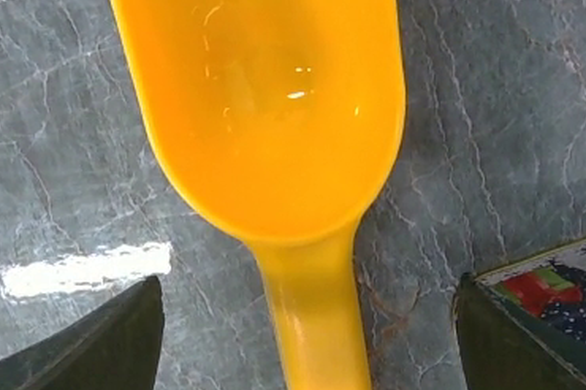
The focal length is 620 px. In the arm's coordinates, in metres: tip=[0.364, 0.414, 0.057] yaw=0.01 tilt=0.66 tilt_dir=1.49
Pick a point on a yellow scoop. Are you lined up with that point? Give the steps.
Yellow scoop: pixel (273, 51)
Spot straight below the gripper: (308, 295)
Error right in the image ≈ -0.007 m
Error up in the image ≈ 0.058 m
Image right, in the arm's axes = (cos(yaw), sin(yaw)) = (cos(0.01), sin(0.01)) = (1.000, 0.010)
Image up, in the arm's axes = (-sin(yaw), cos(yaw)) = (-0.010, 1.000)
Move = error right * image right + error up * image up = -0.007 * (1.000, 0.010) + 0.058 * (-0.010, 1.000) = (-0.008, 0.058) m
New position = tip + move = (0.364, 0.414) + (-0.008, 0.058) = (0.356, 0.472) m
Length of the move = sqrt((-0.008)^2 + 0.058^2) = 0.059 m
Lined up (within 0.02 m)? 0.059 >= 0.02, so no
